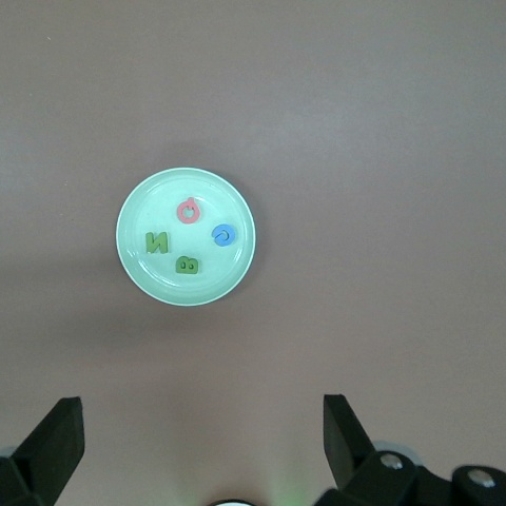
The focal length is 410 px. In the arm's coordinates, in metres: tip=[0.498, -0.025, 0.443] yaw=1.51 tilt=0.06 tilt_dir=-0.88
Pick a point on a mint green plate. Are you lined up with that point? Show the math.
Mint green plate: pixel (187, 229)
Spot straight below the gripper: (233, 247)
Offset right in the picture ≈ -0.069 m
Offset up in the picture ≈ 0.027 m
Picture right, in the arm's axes = (cos(yaw), sin(yaw)) = (cos(1.51), sin(1.51)) = (0.061, 0.998)
Picture up, in the arm's axes = (-sin(yaw), cos(yaw)) = (-0.998, 0.061)
Move = offset right * picture right + offset up * picture up = -0.069 * (0.061, 0.998) + 0.027 * (-0.998, 0.061) = (-0.031, -0.067) m
Target = tip + move = (0.498, -0.025) + (-0.031, -0.067) = (0.467, -0.092) m
Distance to move = sqrt((-0.031)^2 + (-0.067)^2) = 0.074 m
Lined up (within 0.02 m)? 0.074 >= 0.02, so no
